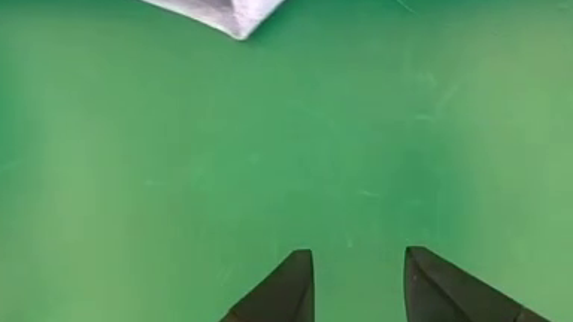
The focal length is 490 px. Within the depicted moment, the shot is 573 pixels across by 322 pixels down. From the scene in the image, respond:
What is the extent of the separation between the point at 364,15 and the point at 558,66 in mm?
88

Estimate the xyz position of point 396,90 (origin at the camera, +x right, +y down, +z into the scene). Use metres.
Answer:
(0.051, -0.032, 0.223)

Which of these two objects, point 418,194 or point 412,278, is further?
point 418,194

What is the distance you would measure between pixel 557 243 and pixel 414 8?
0.123 meters

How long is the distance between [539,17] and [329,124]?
0.336 ft

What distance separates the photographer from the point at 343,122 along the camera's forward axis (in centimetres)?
22.9

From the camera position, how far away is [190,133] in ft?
0.820

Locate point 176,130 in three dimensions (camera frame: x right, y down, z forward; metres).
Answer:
(-0.056, -0.015, 0.252)

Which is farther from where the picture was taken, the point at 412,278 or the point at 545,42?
the point at 545,42

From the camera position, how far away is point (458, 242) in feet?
0.704

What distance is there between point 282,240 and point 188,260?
0.052 meters

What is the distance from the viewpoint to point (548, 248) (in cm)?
20.5

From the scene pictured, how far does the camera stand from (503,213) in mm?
210

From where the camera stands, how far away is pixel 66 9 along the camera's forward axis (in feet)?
0.886

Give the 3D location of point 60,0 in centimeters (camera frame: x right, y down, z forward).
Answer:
(-12.1, -8.6, 27.1)

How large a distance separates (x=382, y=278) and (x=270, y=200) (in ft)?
0.216

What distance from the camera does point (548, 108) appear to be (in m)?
0.206

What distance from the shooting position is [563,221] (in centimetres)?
20.3

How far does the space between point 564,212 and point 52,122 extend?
0.263 meters

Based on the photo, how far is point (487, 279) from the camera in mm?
211
